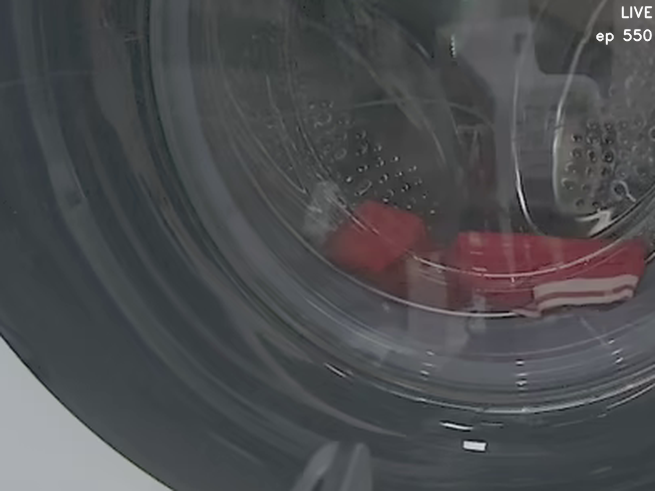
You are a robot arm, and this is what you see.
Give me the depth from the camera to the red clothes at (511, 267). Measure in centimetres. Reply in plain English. Close to 41.2 centimeters.
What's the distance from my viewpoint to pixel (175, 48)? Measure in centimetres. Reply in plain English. That's 36.9 centimeters.
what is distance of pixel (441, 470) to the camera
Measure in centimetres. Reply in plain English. It's about 38.6 centimeters away.
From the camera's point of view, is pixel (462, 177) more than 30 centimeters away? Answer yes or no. yes
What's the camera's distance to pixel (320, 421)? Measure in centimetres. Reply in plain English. Estimated at 39.8 centimeters.
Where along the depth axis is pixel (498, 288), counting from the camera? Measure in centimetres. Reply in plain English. About 41.2 centimeters from the camera.
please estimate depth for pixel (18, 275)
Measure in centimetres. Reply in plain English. About 36.9 centimeters.
